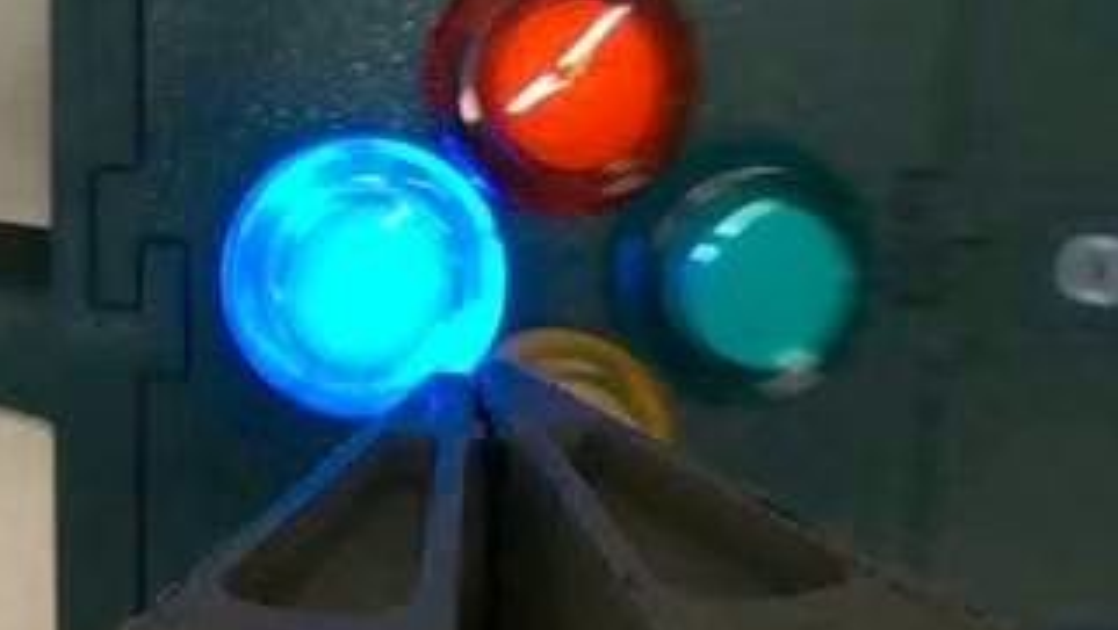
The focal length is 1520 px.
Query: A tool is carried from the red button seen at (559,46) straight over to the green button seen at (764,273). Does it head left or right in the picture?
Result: Right
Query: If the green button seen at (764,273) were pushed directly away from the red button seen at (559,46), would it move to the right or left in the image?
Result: Right
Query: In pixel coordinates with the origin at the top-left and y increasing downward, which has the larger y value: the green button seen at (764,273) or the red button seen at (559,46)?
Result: The green button
